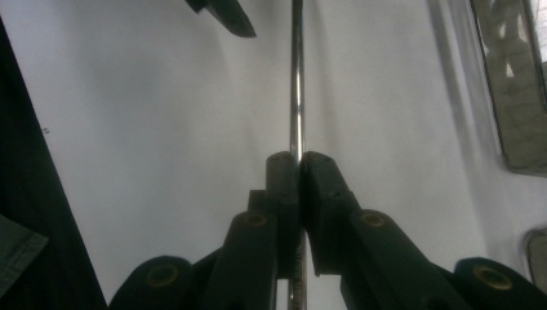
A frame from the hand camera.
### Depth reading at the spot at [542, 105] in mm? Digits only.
138

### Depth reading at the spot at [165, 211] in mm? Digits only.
152

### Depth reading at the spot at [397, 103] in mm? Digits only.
162

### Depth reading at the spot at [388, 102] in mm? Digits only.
161

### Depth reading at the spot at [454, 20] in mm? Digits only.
161

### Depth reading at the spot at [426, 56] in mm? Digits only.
161

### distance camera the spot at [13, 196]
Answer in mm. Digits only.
192

